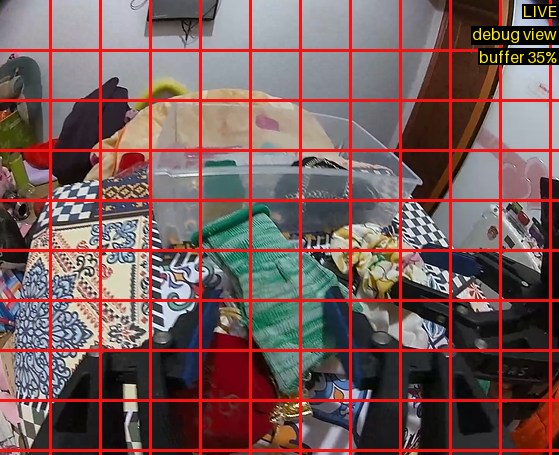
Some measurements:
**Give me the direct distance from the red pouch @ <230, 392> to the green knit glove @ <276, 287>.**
about 5.9 centimeters

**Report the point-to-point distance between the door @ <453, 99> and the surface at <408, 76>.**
about 50.0 centimeters

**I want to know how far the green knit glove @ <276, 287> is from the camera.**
about 11.6 centimeters

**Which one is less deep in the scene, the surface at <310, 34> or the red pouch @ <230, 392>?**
the red pouch @ <230, 392>

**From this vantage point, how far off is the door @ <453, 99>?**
about 140.4 centimeters

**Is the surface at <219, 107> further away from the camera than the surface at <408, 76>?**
no

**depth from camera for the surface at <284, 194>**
about 18.2 centimeters

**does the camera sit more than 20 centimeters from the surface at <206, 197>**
no

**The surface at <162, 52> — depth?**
about 98.9 centimeters

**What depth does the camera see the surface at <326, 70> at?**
about 145.4 centimeters

